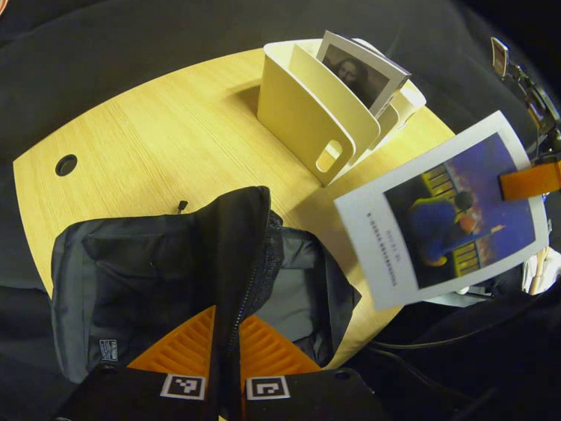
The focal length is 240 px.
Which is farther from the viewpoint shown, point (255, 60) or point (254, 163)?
point (255, 60)

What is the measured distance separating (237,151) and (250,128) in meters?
0.075

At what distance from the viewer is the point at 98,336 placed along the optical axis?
0.207m

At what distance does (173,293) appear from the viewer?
0.904ft

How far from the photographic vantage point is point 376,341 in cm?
35.0

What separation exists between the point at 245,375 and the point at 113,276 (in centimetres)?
27.5

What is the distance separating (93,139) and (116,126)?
0.061 meters

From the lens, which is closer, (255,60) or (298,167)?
(298,167)

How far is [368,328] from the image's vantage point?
1.195 ft

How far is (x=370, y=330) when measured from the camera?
363 mm

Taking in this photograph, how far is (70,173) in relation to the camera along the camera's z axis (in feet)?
1.096

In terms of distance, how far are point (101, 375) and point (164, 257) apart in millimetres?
259

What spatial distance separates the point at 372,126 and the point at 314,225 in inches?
8.66

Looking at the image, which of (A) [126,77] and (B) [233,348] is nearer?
(B) [233,348]

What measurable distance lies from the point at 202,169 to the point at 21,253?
665 millimetres

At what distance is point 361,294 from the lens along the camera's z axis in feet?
1.263

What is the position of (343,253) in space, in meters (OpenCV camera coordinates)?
(0.113, 0.082, 0.406)

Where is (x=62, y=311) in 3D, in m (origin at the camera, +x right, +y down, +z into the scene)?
(-0.280, 0.156, 0.190)

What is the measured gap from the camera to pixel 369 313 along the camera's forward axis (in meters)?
0.375

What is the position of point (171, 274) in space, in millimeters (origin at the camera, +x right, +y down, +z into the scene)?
(-142, 97, 283)

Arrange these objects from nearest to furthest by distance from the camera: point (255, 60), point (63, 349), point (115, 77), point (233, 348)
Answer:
point (233, 348), point (63, 349), point (115, 77), point (255, 60)

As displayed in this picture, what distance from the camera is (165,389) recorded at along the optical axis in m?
0.051

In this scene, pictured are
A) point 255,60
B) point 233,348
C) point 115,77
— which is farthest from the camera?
point 255,60
